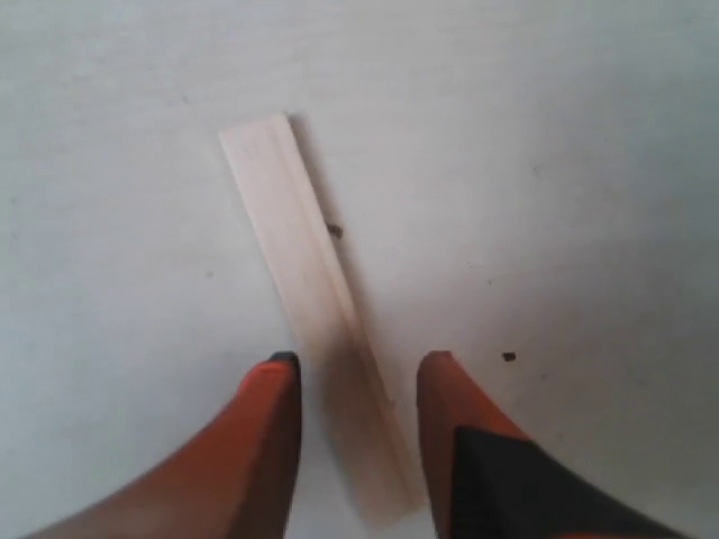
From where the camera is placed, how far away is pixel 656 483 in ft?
0.573

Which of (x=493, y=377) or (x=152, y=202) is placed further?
(x=493, y=377)

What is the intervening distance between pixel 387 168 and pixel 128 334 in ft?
0.266

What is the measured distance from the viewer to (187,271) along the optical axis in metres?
0.144

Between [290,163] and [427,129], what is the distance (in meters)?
0.042

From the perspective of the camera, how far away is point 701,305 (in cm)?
18.1

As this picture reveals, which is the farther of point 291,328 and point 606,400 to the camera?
point 606,400

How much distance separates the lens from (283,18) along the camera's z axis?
0.151 meters

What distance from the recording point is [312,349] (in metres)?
0.148

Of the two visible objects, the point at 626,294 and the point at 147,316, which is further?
the point at 626,294

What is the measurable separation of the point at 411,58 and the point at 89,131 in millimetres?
89

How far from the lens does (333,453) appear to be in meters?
0.150

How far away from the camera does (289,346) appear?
15.0cm

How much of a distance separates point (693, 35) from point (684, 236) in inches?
2.61

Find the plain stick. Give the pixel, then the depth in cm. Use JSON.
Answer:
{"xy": [319, 314], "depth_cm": 15.0}

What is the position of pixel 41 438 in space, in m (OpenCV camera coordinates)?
(-0.076, 0.047, 0.135)

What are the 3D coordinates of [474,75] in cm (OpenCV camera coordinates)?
(3.5, -5.0, 16.5)

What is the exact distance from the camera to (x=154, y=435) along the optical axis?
0.462 feet
